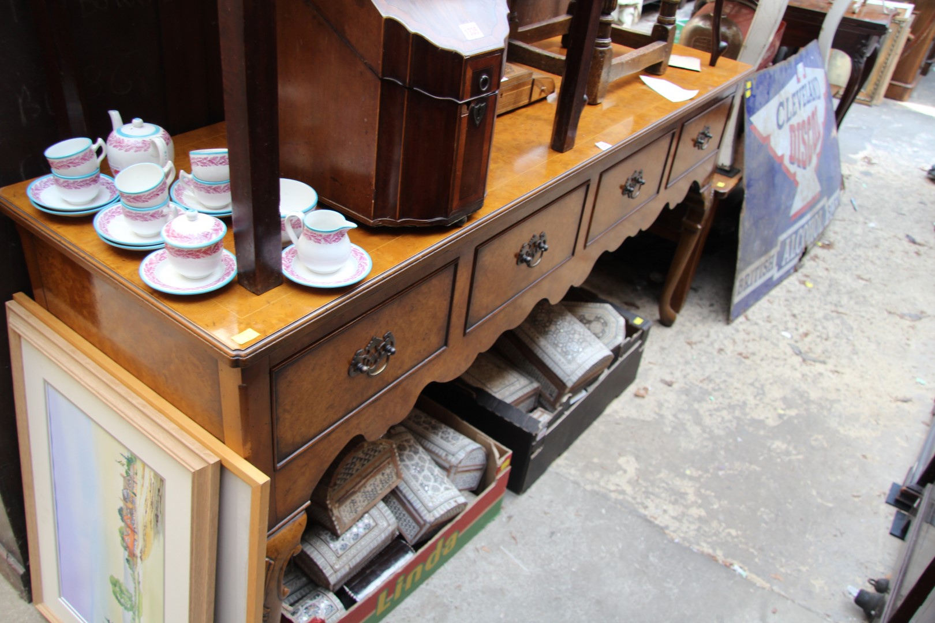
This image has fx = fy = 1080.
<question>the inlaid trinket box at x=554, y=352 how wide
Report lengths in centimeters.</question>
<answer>22.9</answer>
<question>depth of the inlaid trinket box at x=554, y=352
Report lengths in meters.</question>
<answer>2.598</answer>
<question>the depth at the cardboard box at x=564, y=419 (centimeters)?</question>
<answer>255.5</answer>
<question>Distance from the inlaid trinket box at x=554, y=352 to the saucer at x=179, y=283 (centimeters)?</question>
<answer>123.1</answer>
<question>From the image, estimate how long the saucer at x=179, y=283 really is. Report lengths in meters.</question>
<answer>0.139</answer>
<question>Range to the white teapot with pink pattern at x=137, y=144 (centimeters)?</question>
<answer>168.2</answer>
